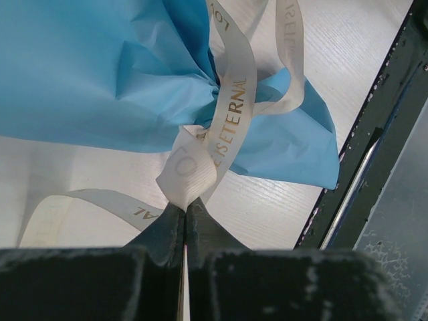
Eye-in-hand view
The camera is separated from the limp cream ribbon at (236, 100) by 7.6in.
A straight line from the point at (174, 63) to the limp cream ribbon at (236, 100) would be 1.9in long.
The distance between the lens and the point at (101, 172) is 9.1in.
From the point at (125, 308) to the point at (371, 115) it is 17.3in.
